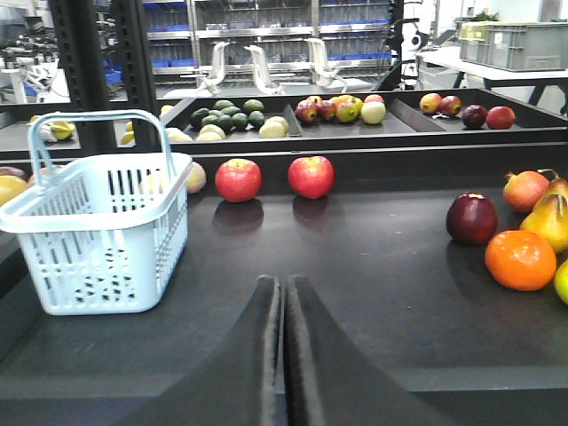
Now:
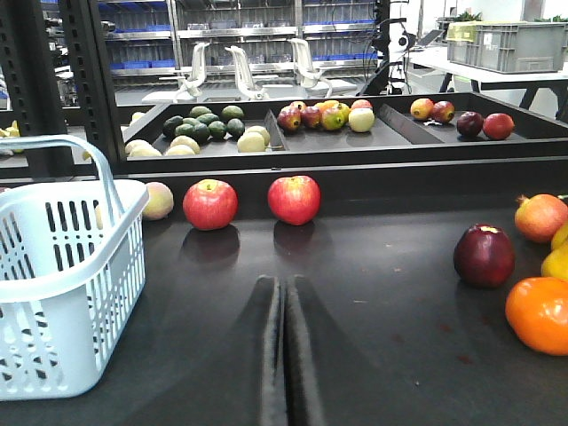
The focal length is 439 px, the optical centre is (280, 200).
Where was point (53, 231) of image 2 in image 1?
[113, 194]
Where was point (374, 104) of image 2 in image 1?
[385, 98]
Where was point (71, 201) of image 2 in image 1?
[128, 170]
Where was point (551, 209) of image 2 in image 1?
[534, 182]
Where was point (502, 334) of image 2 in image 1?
[482, 277]
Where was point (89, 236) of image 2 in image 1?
[141, 199]
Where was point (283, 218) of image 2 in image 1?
[301, 193]
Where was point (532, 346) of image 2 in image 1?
[505, 284]
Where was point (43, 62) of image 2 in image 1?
[95, 57]
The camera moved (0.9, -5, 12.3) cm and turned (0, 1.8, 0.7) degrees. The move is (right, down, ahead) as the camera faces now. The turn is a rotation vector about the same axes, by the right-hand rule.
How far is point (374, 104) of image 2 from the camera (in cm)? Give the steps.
Same point in image 1: (385, 98)
Lens distortion: small
With the camera's turn undone = (385, 98) rotated by (0, -1.8, -0.7) degrees = (369, 98)
Shift in y = 98 - 104 = -6 px, too small to triangulate
Depth ≈ 167.5 cm
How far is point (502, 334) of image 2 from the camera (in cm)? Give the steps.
Same point in image 1: (482, 277)
Lens distortion: small
With the camera's turn undone = (482, 277) rotated by (0, -1.8, -0.7) degrees = (466, 274)
Shift in y = 274 - 334 = -60 px
Pixels from centre = 274 - 200 = 74 px
Depth = (focal length * move down - pixels from centre * move ahead) / shift = (439 * (-5) - 74 * 12.3) / (-60) = (-2195 - 910.2) / (-60) = -3105.2 / (-60) = 51.8 cm
